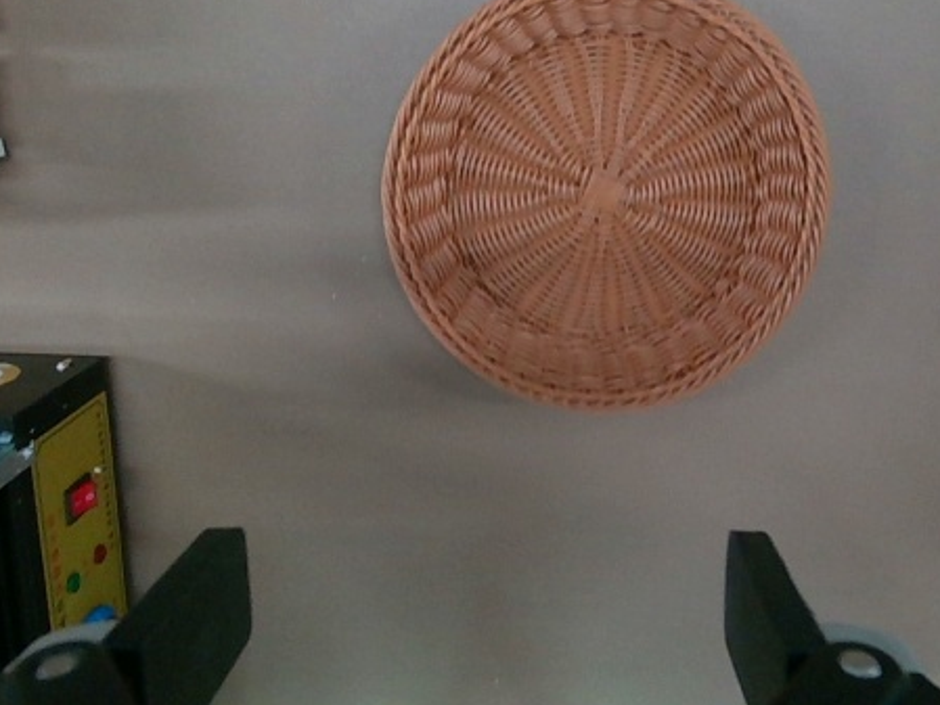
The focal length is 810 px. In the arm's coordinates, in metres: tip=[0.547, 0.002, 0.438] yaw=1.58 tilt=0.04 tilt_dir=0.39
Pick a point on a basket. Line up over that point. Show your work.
Basket: pixel (608, 185)
Spot straight below the gripper: (524, 234)
Error right in the picture ≈ 0.060 m
Error up in the picture ≈ 0.034 m
Picture right, in the arm's axes = (cos(yaw), sin(yaw)) = (cos(1.58), sin(1.58)) = (-0.009, 1.000)
Picture up, in the arm's axes = (-sin(yaw), cos(yaw)) = (-1.000, -0.009)
Move = error right × picture right + error up × picture up = 0.060 × (-0.009, 1.000) + 0.034 × (-1.000, -0.009) = (-0.035, 0.060) m
Target = tip + move = (0.547, 0.002) + (-0.035, 0.060) = (0.512, 0.062) m
Length of the move = √((-0.035)² + 0.060²) = 0.069 m
Lined up to begin with (within 0.02 m)? 0.069 ≥ 0.02, so no
